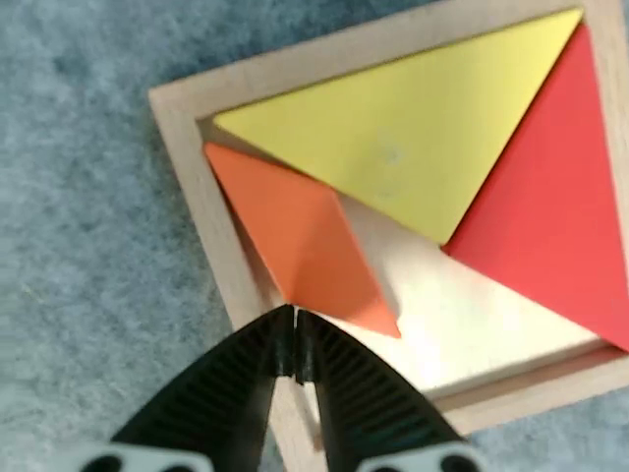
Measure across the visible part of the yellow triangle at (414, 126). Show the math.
Real size ≈ 4.7 cm
Edges: (395, 60), (448, 238)
Apparent size = √((448 - 395)² + (238 - 60)²) = 186 px
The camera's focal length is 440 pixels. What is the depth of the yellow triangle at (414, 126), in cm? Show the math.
Distance from the camera = focal length × real size / apparent size = 440 × 4.7 / 186 = 11.1 cm
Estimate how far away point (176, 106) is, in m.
0.108
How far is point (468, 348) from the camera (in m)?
0.135
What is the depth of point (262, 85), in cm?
10.9
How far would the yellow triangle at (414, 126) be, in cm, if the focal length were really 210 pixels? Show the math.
Distance from the camera = focal length × real size / apparent size = 210 × 4.7 / 186 = 5.3 cm
